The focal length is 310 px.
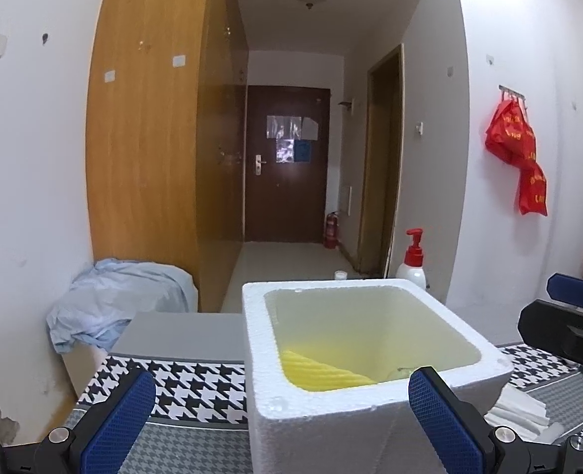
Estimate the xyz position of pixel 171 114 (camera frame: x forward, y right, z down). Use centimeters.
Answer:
(124.9, -53.7, -57.7)

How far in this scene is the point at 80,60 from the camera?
1032 mm

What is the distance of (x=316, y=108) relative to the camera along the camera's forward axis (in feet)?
12.070

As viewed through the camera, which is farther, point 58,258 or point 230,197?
point 230,197

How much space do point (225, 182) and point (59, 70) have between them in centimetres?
153.1

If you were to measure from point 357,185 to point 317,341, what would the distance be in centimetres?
296.0

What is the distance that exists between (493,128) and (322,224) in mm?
2938

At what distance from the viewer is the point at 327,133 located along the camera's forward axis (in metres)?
3.761

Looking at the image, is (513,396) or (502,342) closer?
(513,396)

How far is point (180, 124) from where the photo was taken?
1265mm

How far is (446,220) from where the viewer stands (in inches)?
58.36

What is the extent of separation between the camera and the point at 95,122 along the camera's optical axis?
1211 mm

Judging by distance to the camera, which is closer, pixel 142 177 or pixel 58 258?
pixel 58 258

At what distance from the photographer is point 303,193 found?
392.0cm

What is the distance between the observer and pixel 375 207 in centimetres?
284.2

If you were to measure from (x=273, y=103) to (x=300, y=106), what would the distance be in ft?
1.144

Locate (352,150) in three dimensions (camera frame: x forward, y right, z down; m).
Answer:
(3.285, 0.672, -0.977)
